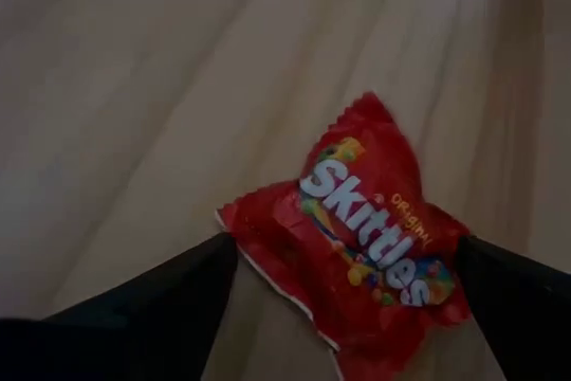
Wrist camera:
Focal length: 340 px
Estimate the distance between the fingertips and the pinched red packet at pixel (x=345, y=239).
0.8 centimetres
